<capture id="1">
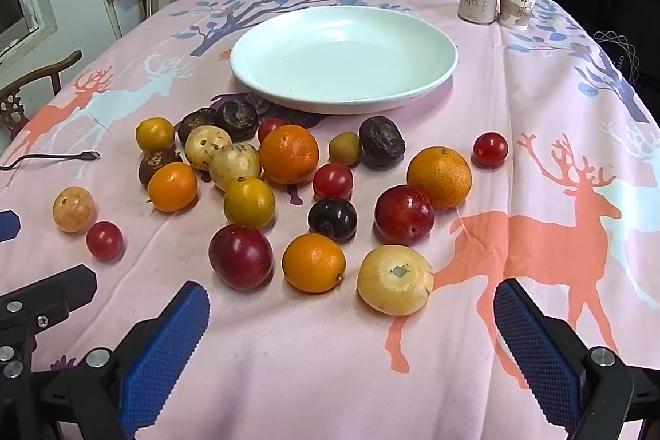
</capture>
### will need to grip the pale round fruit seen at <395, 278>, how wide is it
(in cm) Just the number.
4.2

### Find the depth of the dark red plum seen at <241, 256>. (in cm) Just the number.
19.5

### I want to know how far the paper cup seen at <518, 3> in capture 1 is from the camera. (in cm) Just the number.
48.2

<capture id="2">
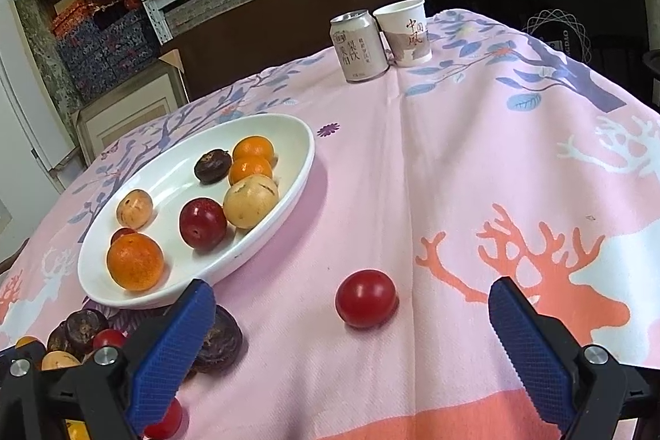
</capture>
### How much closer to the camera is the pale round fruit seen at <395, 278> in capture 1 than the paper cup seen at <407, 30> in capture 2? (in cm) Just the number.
23.9

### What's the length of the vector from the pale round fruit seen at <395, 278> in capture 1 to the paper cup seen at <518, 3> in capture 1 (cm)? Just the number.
52.2

